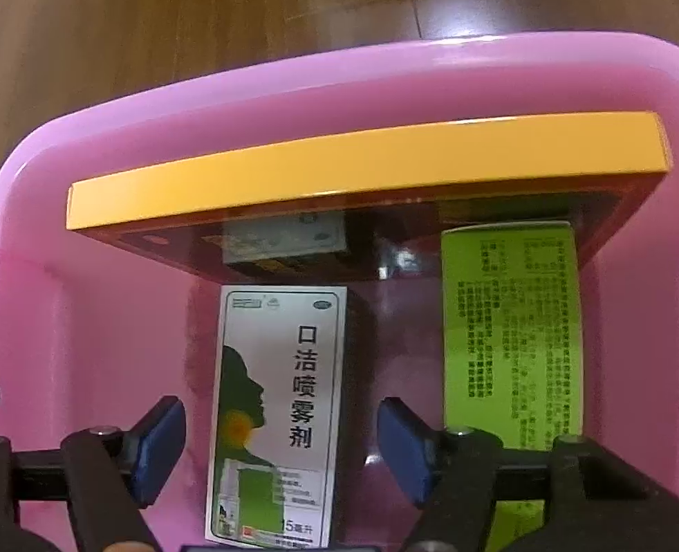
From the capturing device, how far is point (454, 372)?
144mm

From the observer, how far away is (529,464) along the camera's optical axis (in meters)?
0.09

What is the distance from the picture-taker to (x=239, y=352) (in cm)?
21.4

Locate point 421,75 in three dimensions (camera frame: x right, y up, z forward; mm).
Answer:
(22, 51, 124)

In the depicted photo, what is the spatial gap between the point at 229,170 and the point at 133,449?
3.07 inches

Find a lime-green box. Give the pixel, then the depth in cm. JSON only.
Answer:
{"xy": [510, 324], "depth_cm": 14.2}

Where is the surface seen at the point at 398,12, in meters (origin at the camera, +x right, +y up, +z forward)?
(0.069, 0.283, 0.501)

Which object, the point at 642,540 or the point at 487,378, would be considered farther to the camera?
the point at 487,378

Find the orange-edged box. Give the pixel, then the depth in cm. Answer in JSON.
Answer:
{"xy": [368, 164], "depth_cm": 12.7}

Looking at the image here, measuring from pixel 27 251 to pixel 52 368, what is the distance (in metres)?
0.05

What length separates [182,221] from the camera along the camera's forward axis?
0.15 metres

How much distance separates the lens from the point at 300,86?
5.18 inches

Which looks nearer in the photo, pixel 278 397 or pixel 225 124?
pixel 225 124

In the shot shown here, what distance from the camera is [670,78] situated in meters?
0.10

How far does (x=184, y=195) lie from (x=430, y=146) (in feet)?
0.23

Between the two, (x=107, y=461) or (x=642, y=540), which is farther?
(x=107, y=461)

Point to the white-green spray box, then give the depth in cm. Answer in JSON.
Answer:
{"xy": [278, 420], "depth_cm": 20.6}

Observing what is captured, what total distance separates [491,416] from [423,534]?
0.273 ft

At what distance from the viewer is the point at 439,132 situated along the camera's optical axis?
0.12m

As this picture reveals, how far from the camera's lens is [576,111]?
0.394 ft
